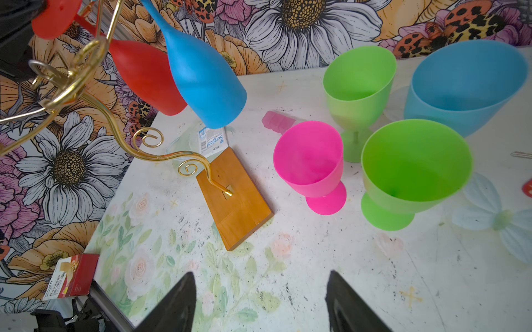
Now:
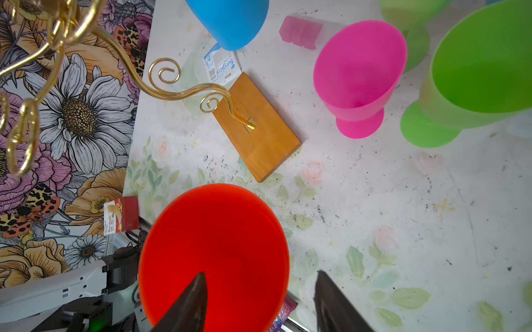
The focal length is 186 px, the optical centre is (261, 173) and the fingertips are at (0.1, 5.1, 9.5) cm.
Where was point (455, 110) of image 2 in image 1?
[387, 195]
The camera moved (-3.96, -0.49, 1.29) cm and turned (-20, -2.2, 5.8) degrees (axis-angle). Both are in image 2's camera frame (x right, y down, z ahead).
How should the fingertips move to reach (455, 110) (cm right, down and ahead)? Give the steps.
In image 1: (387, 195)
Lens distortion: small
Without the rotation = (387, 195) rotated by (20, 2.2, -5.8) degrees = (400, 115)
Disparity in x = 400 - 455 = -55 px
Pixels from centre = 400 - 261 = 139 px
Depth = (focal length · move right - pixels from centre · move ahead) / disparity = (186 · (-3.96) - 139 · 1.29) / (-55) = (-736.56 - 179.31) / (-55) = -915.87 / (-55) = 16.7 cm
Right of the camera ≈ 17.4 cm
Down from the camera ≈ -5.3 cm
Offset = (right, down, depth) - fingertips = (17.4, -5.3, 16.7) - (0.1, 5.1, 9.5) = (17.3, -10.4, 7.2) cm
If I closed now, would that point be between the fingertips? no
